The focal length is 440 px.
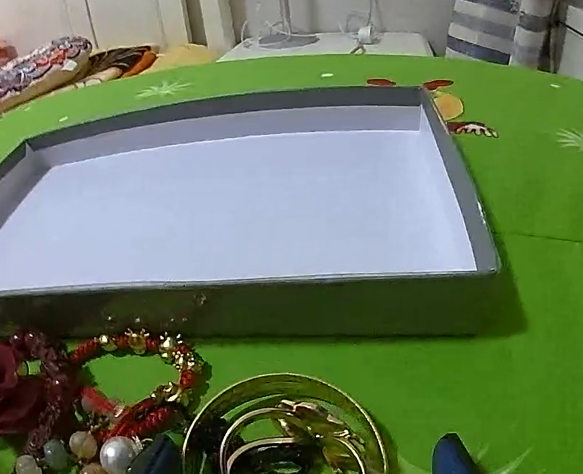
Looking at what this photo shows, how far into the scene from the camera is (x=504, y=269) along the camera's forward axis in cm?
17.5

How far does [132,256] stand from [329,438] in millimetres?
135

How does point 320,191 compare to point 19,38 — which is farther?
point 19,38

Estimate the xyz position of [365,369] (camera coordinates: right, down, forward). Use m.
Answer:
(0.025, 0.045, 0.146)

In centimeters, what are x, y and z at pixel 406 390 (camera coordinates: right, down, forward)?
(3.8, 5.0, 13.7)

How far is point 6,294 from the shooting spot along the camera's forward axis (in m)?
0.156

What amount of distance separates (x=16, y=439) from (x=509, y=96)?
409 millimetres

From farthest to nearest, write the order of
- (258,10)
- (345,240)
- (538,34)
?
(258,10) > (538,34) > (345,240)

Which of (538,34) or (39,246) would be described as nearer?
(39,246)

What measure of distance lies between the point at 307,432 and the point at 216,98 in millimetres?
224

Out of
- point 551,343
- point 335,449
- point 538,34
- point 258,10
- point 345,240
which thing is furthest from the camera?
point 258,10

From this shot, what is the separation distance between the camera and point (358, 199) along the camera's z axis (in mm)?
222

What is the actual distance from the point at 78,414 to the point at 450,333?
140 millimetres

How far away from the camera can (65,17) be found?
3.951 ft

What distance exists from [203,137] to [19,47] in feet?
4.875

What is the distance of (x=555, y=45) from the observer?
2.034ft

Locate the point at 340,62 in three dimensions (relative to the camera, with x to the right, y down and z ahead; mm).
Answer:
(47, -179, 425)

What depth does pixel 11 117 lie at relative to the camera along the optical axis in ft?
1.657

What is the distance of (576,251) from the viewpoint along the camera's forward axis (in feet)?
0.592

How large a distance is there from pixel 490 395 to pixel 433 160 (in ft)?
0.460

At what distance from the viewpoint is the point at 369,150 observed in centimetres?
26.0

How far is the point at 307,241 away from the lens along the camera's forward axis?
0.199 meters

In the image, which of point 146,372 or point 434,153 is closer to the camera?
point 146,372
